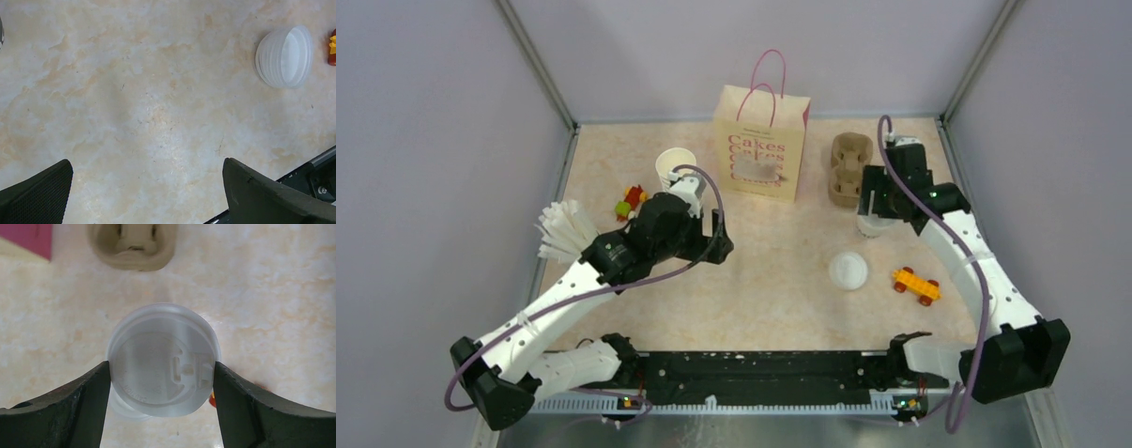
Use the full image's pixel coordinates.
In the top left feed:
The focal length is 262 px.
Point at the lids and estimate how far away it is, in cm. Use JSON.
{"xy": [285, 55], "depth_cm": 39.2}
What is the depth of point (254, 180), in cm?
10.8
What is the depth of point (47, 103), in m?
0.320
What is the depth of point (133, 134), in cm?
35.4
